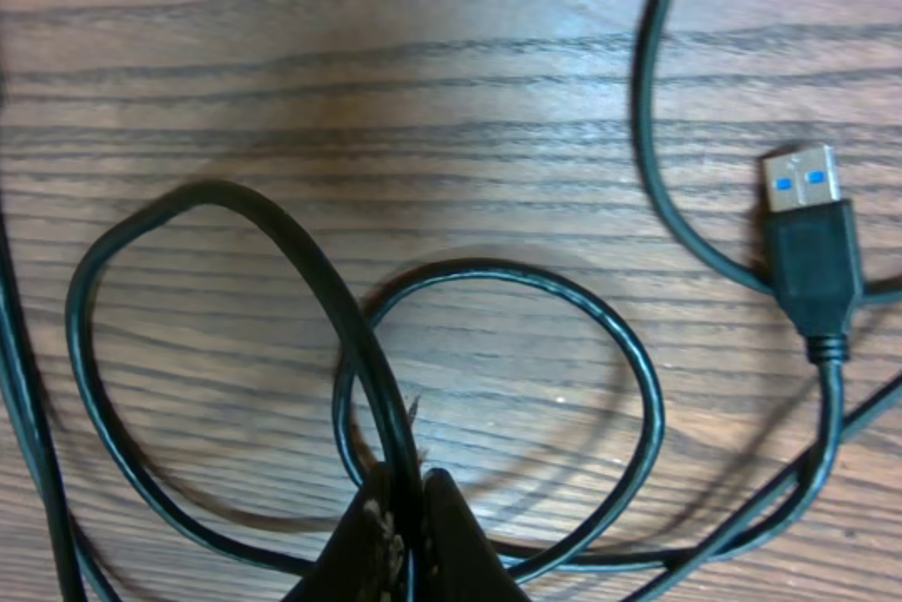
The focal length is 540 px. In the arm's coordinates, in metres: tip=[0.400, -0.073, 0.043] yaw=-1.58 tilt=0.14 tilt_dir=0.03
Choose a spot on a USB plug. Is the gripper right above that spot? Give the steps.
USB plug: at (812, 248)
Going straight down, the gripper lands at: (417, 372)
Gap right in the picture ≈ 0.090 m
Gap up in the picture ≈ 0.036 m
Picture right, in the arm's axes = (cos(yaw), sin(yaw)) = (cos(-1.58), sin(-1.58)) = (-0.009, -1.000)
Picture up, in the arm's axes = (-sin(yaw), cos(yaw)) = (1.000, -0.009)
Move = gap right * picture right + gap up * picture up = 0.090 * (-0.009, -1.000) + 0.036 * (1.000, -0.009) = (0.035, -0.090) m
New position = tip + move = (0.400, -0.073) + (0.035, -0.090) = (0.435, -0.163) m
Length of the move = sqrt(0.035^2 + (-0.090)^2) = 0.097 m
Lined up (within 0.02 m)? 0.097 >= 0.02, so no
